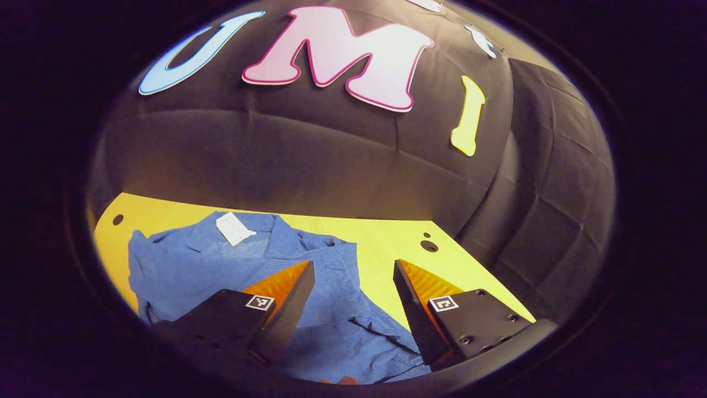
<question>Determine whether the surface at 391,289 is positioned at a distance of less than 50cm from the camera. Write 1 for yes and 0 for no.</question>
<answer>1</answer>
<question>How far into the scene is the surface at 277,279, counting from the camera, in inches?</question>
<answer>4.3in</answer>
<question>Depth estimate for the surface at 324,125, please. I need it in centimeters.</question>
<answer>32.3cm</answer>
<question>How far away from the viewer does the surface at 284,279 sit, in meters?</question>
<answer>0.109m</answer>
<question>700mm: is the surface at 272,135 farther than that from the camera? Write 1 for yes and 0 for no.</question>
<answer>0</answer>
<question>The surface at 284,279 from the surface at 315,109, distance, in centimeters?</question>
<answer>33.3cm</answer>
